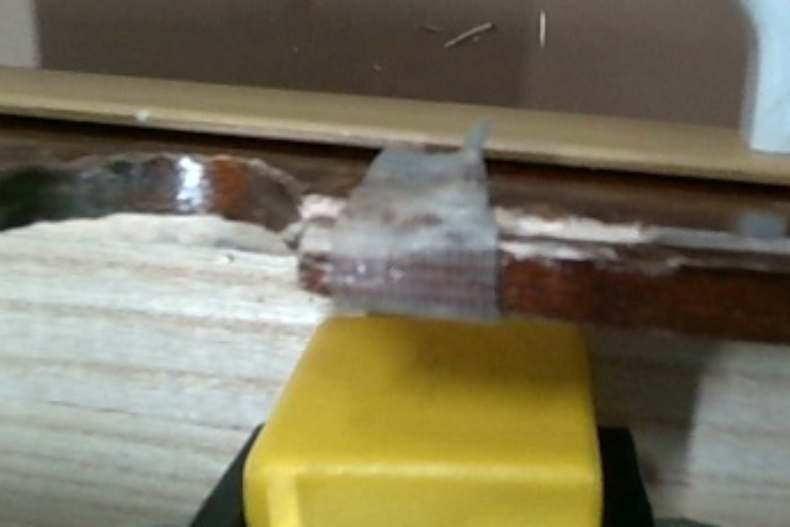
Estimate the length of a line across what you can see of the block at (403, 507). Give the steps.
True size: about 4.9 cm
Edge pixels: (246, 507), (601, 507)
Size in the image = 601 - 246 = 355 px
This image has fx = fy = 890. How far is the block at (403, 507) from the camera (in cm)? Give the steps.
Distance = focal length * true size / size in the image = 890 * 4.9 / 355 = 12.3 cm
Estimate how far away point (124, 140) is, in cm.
12.9
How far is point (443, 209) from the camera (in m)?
0.106
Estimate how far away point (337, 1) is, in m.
0.288
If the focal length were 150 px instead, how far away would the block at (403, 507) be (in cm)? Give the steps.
Distance = focal length * true size / size in the image = 150 * 4.9 / 355 = 2.1 cm
